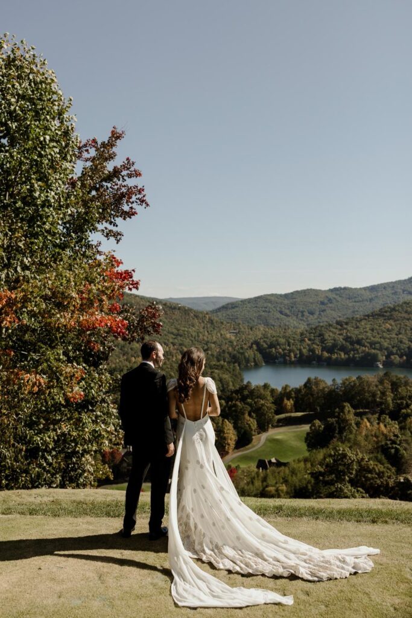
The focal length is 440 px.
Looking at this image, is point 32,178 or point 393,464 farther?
point 393,464

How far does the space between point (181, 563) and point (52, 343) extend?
7431 millimetres

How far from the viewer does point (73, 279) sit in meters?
9.55

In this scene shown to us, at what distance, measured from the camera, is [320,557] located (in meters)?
4.81

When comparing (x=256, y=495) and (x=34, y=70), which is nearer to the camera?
(x=34, y=70)

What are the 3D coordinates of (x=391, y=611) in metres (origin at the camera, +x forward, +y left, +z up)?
(3.85, -1.61, -2.62)

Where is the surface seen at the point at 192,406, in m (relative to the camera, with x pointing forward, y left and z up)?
(5.59, 0.17, -1.23)

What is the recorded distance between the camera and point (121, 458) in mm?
64375

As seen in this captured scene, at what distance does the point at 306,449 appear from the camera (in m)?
72.9

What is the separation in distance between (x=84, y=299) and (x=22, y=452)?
4614mm

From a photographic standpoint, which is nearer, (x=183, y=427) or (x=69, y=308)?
(x=183, y=427)

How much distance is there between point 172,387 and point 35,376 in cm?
440

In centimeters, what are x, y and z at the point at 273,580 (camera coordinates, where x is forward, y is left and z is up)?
(448, -68, -275)

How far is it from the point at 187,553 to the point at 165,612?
3.15ft

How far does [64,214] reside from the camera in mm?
11797

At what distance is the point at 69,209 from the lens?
449 inches

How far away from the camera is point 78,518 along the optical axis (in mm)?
7633

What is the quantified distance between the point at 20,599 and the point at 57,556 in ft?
3.71

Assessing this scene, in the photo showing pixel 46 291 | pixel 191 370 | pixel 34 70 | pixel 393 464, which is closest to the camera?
pixel 191 370

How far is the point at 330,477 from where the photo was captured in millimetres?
27016

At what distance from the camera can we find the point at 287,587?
4.31m

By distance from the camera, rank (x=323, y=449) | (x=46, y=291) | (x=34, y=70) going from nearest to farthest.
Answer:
1. (x=46, y=291)
2. (x=34, y=70)
3. (x=323, y=449)

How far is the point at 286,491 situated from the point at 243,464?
28.7 metres
